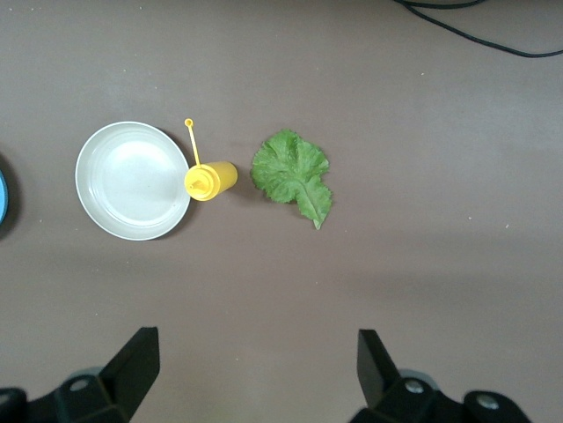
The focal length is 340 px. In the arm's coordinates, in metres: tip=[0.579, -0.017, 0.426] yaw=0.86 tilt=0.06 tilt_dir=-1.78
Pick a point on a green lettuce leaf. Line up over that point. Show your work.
Green lettuce leaf: at (290, 165)
Spot straight below the gripper: (288, 211)
Gap right in the image ≈ 0.005 m
Gap up in the image ≈ 0.078 m
Image right, in the arm's axes = (cos(yaw), sin(yaw)) = (cos(0.86), sin(0.86)) = (0.652, 0.758)
Image up, in the arm's axes = (-sin(yaw), cos(yaw)) = (-0.758, 0.652)
Move = gap right × image right + gap up × image up = 0.005 × (0.652, 0.758) + 0.078 × (-0.758, 0.652) = (-0.056, 0.055) m
Target = tip + move = (0.579, -0.017) + (-0.056, 0.055) = (0.523, 0.038) m
Length of the move = √((-0.056)² + 0.055²) = 0.078 m
Lined up before the move (within 0.02 m)? 0.078 ≥ 0.02, so no
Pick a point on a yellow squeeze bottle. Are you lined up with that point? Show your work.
Yellow squeeze bottle: at (206, 180)
Spot straight below the gripper: (288, 211)
Gap right in the image ≈ -0.099 m
Gap up in the image ≈ 0.063 m
Image right, in the arm's axes = (cos(yaw), sin(yaw)) = (cos(0.86), sin(0.86)) = (0.652, 0.758)
Image up, in the arm's axes = (-sin(yaw), cos(yaw)) = (-0.758, 0.652)
Move = gap right × image right + gap up × image up = -0.099 × (0.652, 0.758) + 0.063 × (-0.758, 0.652) = (-0.112, -0.034) m
Target = tip + move = (0.579, -0.017) + (-0.112, -0.034) = (0.467, -0.051) m
Length of the move = √((-0.112)² + (-0.034)²) = 0.117 m
Lined up (within 0.02 m)? 0.117 ≥ 0.02, so no
